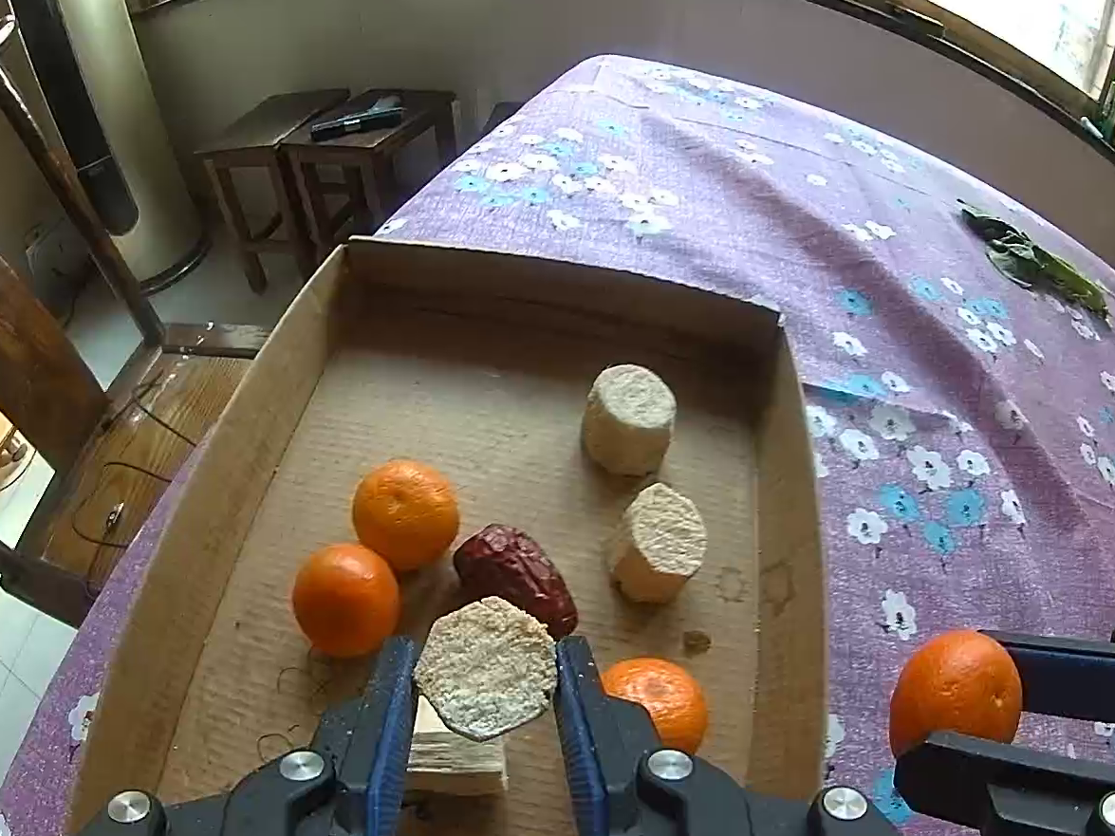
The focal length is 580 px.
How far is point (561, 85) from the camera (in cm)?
45.4
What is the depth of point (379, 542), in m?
0.181
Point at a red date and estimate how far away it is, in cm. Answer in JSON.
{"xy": [515, 577], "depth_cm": 17.4}
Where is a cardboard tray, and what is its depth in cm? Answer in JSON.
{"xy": [261, 451], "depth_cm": 21.3}
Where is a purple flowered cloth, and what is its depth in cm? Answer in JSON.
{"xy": [962, 392], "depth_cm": 24.6}
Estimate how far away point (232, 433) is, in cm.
19.6
